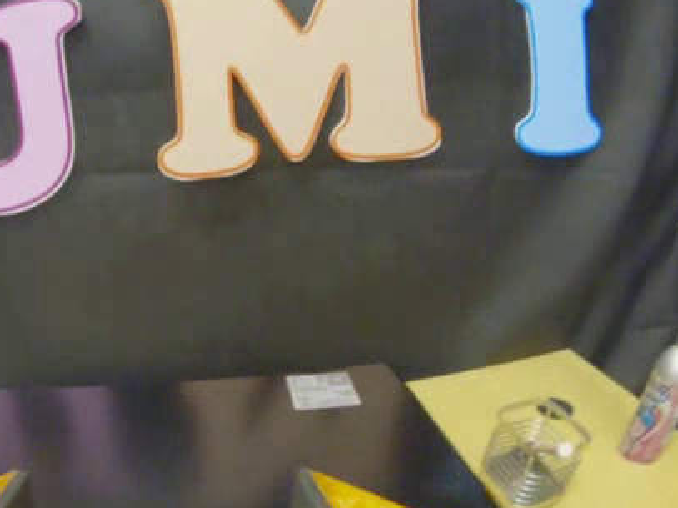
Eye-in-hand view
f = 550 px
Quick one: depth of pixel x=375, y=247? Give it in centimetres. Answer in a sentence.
From the lens, pixel x=375, y=247 is about 72.7 cm away.
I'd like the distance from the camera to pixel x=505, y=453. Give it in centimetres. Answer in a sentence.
Pixel x=505, y=453 sits 54.6 cm from the camera.
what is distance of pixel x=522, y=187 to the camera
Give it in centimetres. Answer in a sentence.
The distance between the lens and pixel x=522, y=187 is 76.0 cm.
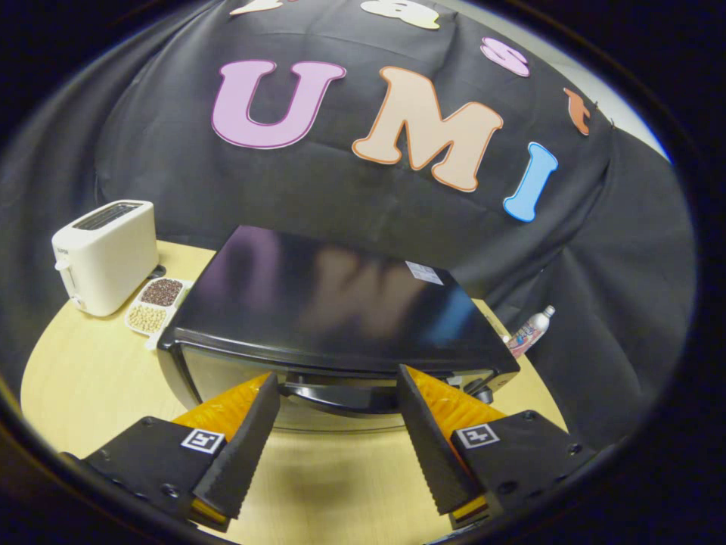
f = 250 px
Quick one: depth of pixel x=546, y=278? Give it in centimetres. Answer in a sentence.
From the lens, pixel x=546, y=278 is about 86.8 cm away.
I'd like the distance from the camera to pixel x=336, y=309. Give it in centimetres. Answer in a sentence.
Pixel x=336, y=309 sits 20.6 cm from the camera.
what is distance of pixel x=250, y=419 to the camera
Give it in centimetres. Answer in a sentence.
The distance between the lens and pixel x=250, y=419 is 8.0 cm.
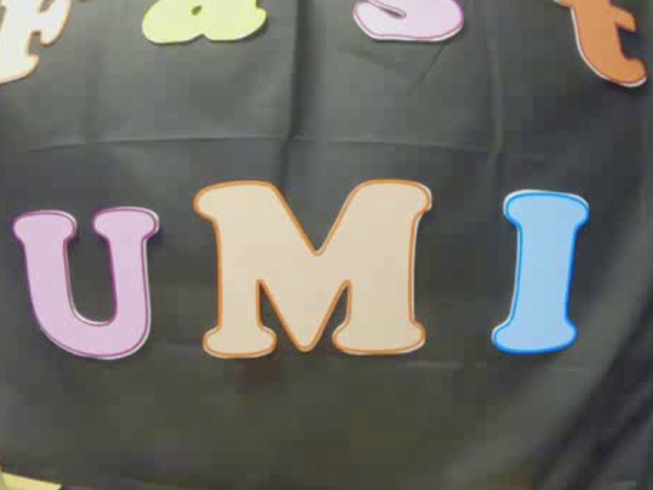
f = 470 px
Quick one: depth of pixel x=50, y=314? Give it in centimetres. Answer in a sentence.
From the lens, pixel x=50, y=314 is about 76.0 cm away.
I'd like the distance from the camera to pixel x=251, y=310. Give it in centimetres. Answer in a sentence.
Pixel x=251, y=310 sits 73.3 cm from the camera.
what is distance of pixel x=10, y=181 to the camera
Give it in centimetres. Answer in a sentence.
The distance between the lens and pixel x=10, y=181 is 76.4 cm.
